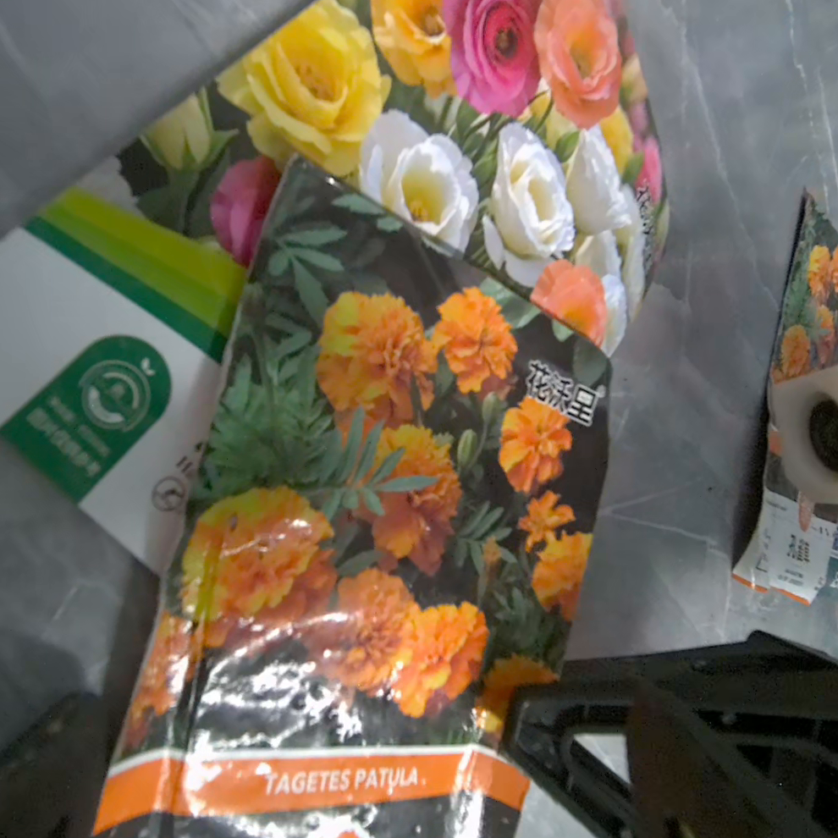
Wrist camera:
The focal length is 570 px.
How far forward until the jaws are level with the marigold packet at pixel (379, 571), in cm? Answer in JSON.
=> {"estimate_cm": 3.2}
